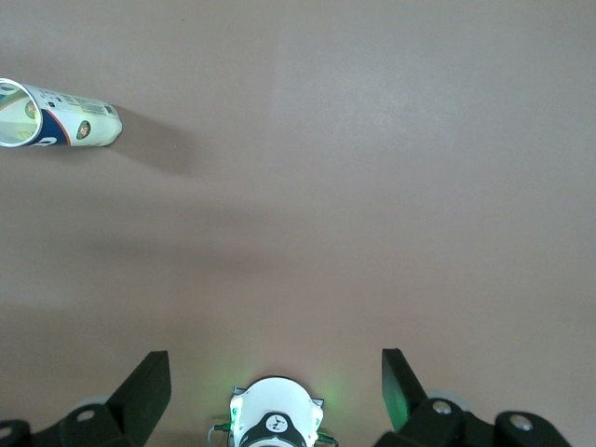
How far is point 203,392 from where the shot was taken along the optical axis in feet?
2.39

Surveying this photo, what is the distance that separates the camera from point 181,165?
629 millimetres

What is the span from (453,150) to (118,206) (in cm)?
60.0

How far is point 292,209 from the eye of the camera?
64.7cm

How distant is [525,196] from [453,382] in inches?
15.32

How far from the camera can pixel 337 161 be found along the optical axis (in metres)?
0.63

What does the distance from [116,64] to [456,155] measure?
0.60 metres

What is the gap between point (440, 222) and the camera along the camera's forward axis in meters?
0.65

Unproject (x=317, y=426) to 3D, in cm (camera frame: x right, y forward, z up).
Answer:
(3.4, 71.3, -40.1)

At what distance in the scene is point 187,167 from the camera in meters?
0.63

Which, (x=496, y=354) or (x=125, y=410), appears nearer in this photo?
(x=125, y=410)

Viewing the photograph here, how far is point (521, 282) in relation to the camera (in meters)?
0.68

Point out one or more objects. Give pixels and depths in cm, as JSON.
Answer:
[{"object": "can", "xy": [61, 125], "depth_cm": 45.3}]

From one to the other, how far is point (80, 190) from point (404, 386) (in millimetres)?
683

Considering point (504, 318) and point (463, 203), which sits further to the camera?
point (504, 318)

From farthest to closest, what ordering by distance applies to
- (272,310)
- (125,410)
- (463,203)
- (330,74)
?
(272,310) > (463,203) > (330,74) > (125,410)

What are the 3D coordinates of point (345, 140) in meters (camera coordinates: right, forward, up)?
(0.077, 0.620, 0.146)

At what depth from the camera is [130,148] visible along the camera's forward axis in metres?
0.62
